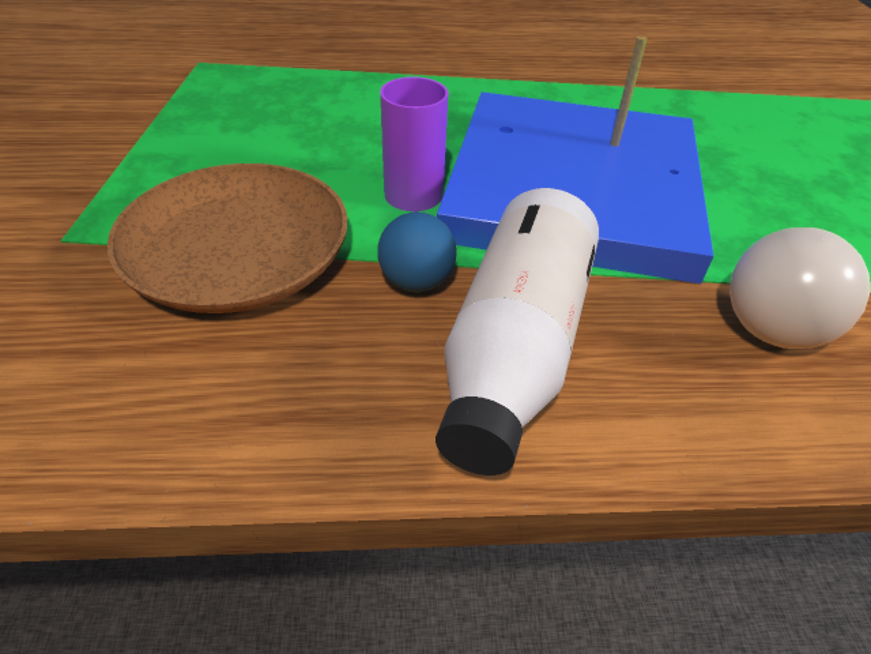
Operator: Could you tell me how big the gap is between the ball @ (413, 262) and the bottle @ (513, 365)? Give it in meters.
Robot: 0.015 m
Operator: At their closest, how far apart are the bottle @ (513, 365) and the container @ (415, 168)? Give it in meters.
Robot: 0.058 m
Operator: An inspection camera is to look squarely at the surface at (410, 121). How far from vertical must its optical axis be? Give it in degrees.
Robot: 90 degrees
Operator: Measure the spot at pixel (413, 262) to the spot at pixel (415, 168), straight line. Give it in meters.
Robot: 0.081 m
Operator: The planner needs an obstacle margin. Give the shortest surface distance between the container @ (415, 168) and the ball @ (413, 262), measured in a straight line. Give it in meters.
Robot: 0.043 m
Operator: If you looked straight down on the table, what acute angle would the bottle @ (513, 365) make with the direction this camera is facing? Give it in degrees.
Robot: 17 degrees
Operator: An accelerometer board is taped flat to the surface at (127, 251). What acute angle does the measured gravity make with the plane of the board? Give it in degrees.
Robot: 37 degrees
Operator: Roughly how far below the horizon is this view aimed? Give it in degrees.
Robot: 46 degrees
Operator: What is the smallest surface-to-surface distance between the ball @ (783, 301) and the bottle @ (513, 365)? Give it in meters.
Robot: 0.065 m
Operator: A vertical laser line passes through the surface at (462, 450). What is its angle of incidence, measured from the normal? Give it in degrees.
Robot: 90 degrees
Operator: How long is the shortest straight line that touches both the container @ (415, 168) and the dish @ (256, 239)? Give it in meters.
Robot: 0.034 m
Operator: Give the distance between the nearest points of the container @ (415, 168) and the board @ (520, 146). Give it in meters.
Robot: 0.005 m
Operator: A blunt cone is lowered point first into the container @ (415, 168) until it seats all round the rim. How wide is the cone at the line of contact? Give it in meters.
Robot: 0.034 m
